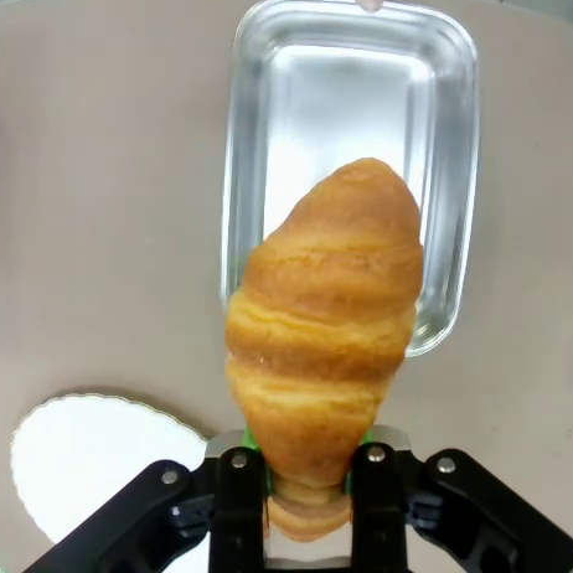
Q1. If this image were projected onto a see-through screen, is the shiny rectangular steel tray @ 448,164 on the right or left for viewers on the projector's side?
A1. right

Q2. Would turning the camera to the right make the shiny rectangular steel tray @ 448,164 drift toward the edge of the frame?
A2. no

